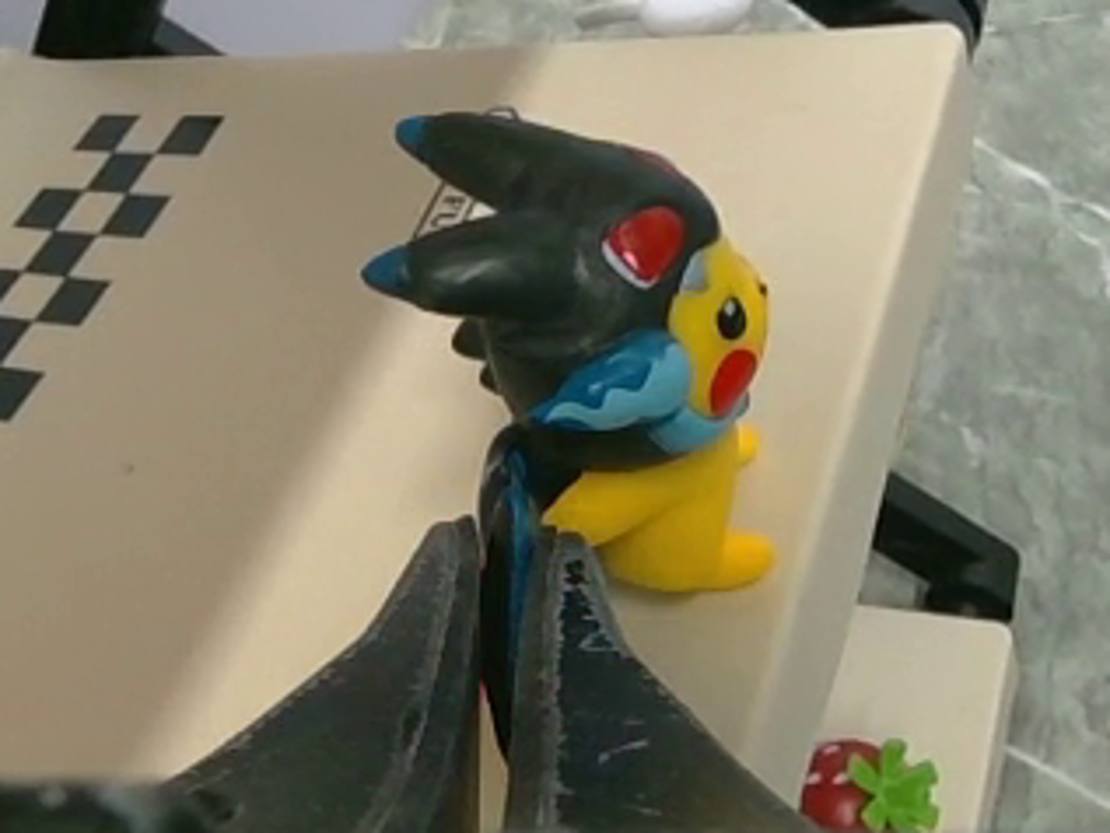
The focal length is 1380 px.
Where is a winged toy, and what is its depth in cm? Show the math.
Position in the image: (614, 316)
Edge pixels: (507, 405), (728, 239)
Span in pixels = √((728 − 507)² + (405 − 239)²) = 276 px
Real span ≈ 3.1 cm
Depth = focal length × real span / span in pixels = 1380 × 3.1 / 276 = 15.5 cm
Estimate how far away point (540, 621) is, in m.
0.114
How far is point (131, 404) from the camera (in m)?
0.248
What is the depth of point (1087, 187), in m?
0.537
